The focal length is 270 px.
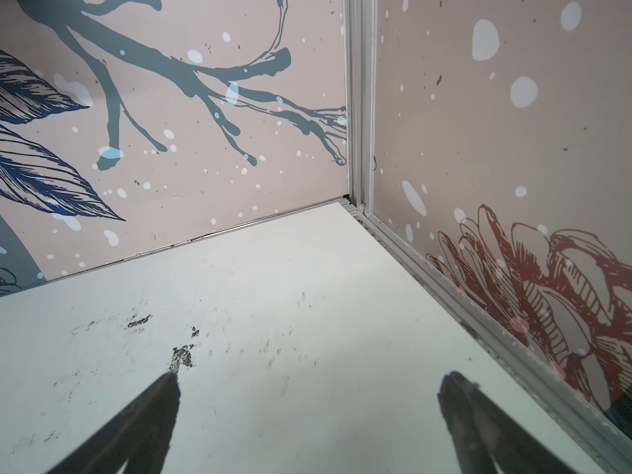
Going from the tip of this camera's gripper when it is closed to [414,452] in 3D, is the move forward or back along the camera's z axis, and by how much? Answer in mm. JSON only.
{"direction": "forward", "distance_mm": 105}

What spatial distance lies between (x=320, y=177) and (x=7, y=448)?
1.621 ft

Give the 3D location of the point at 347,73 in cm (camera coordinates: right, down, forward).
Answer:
(5.2, -25.8, 44.4)

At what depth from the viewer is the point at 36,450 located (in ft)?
0.722

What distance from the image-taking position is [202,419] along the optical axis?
0.229 meters

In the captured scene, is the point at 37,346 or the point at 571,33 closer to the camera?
the point at 571,33

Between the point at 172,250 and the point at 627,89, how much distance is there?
1.709 feet

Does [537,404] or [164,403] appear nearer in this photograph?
[164,403]

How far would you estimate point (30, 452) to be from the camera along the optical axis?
220 millimetres

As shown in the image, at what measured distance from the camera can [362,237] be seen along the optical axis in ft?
1.356

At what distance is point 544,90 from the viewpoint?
0.216 metres

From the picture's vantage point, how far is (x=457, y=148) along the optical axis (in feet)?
1.023

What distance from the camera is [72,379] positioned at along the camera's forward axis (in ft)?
0.879

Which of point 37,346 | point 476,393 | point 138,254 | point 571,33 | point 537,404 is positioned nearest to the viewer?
point 476,393

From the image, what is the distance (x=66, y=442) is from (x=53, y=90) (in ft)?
1.270

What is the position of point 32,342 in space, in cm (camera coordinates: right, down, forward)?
(-33.6, 11.7, 31.0)

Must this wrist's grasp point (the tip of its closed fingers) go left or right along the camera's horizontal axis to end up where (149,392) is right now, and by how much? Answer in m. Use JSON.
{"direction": "left", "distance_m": 0.048}

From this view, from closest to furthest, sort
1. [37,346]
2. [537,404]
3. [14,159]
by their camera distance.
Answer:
[537,404] < [37,346] < [14,159]

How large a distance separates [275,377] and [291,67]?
1.356 ft

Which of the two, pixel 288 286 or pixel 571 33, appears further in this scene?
pixel 288 286

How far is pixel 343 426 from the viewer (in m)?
0.217

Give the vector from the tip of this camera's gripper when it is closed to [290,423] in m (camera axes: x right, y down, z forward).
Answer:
(-0.018, 0.095, 0.126)

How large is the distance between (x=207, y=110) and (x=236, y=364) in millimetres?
349

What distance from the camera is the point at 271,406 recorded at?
233mm

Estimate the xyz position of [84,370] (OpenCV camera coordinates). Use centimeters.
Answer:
(-24.2, 13.0, 27.5)

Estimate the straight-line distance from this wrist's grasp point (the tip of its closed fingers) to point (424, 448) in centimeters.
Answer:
16.6

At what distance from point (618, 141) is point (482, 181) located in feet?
0.365
